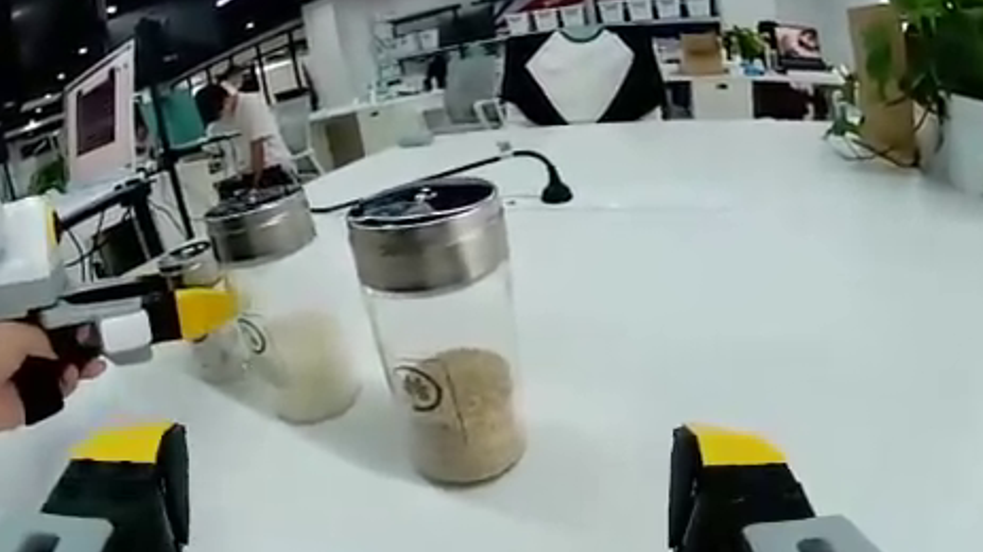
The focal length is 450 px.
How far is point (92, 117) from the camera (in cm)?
68.1
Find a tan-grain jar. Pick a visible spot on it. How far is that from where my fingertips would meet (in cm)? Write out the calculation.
Where the fingertips would meet: at (465, 414), depth ≈ 12.8 cm
Tan-grain jar: at (444, 338), depth ≈ 14.7 cm
Forward = object depth - fingertip depth = 14.7 - 12.8 = 1.9 cm
Right of the fingertips ≈ -0.6 cm
Down from the fingertips ≈ -2.0 cm
Straight-line distance = sqrt(forward^2 + right^2 + down^2) = sqrt(1.9^2 + (-0.6)^2 + (-2.0)^2) = 2.8 cm
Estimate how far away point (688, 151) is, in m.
0.620
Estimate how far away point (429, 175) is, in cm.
74.6
